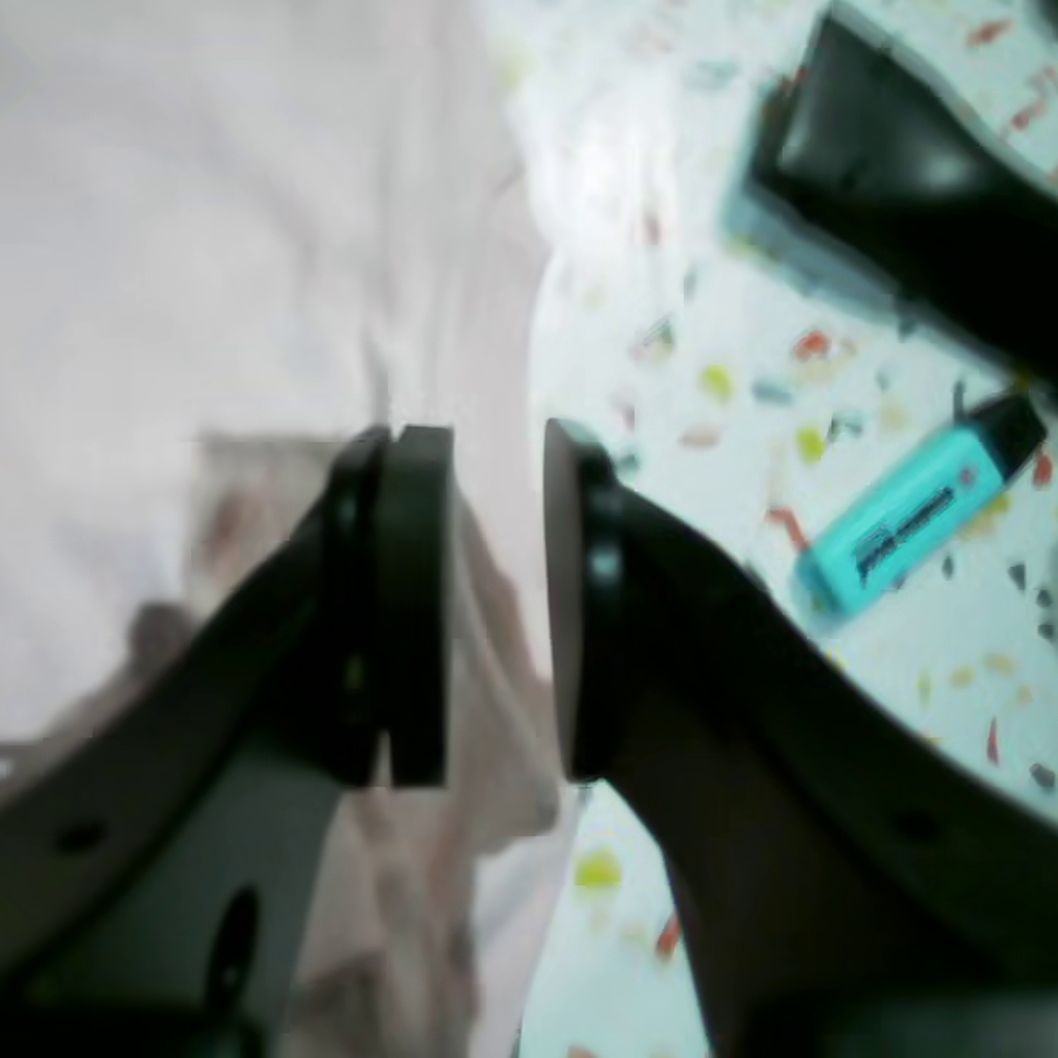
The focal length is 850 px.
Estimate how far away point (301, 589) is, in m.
0.085
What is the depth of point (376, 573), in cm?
8.8
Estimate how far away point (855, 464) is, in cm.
27.6
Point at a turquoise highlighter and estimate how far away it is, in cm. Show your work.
Location: (909, 512)
Endpoints: (894, 468), (953, 534)
Size in pixels = sqrt((953 - 894)^2 + (534 - 468)^2) = 89 px
True size ≈ 2.8 cm
Distance from the camera = focal length * true size / size in pixels = 850 * 2.8 / 89 = 26.7 cm
